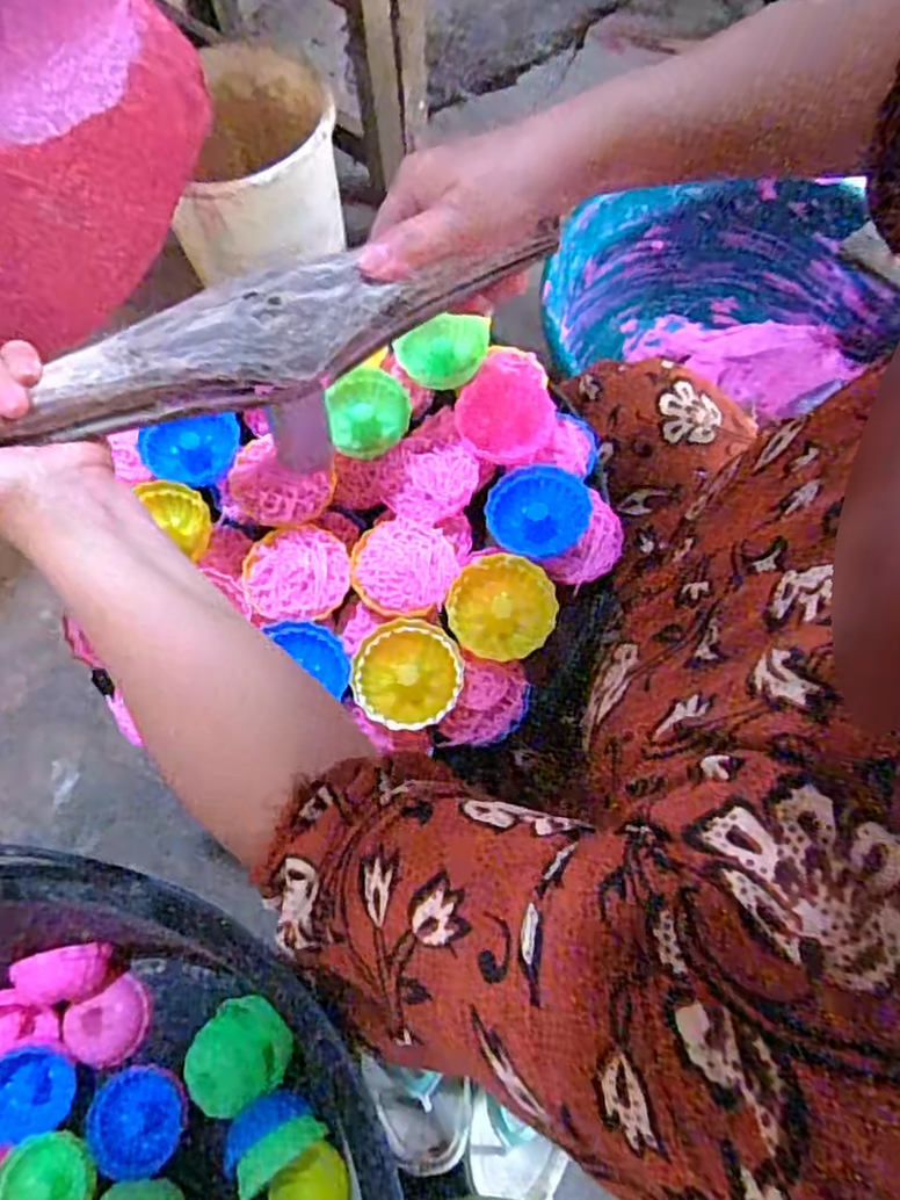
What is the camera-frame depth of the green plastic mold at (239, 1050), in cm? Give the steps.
Opposite edges: (279, 1014), (192, 1102)
Real size parallel to the image plane ≈ 8.3 cm
Size in pixels = √((279 - 192)² + (1102 - 1014)²) = 124 px
Focal length ≈ 760 px
Depth = focal length × real size / size in pixels = 760 × 8.3 / 124 = 50.9 cm
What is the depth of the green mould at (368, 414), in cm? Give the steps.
Opposite edges: (367, 367), (367, 461)
Real size parallel to the image plane ≈ 6.2 cm
Size in pixels = 461 - 367 = 94 px
Depth = focal length × real size / size in pixels = 760 × 6.2 / 94 = 50.1 cm
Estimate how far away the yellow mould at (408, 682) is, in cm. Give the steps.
Opposite edges: (351, 673), (464, 673)
Real size parallel to the image plane ≈ 6.4 cm
Size in pixels = 464 - 351 = 113 px
Depth = focal length × real size / size in pixels = 760 × 6.4 / 113 = 43.0 cm
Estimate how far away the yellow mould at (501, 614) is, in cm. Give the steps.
Opposite edges: (444, 607), (559, 607)
Real size parallel to the image plane ≈ 6.7 cm
Size in pixels = 559 - 444 = 115 px
Depth = focal length × real size / size in pixels = 760 × 6.7 / 115 = 44.3 cm
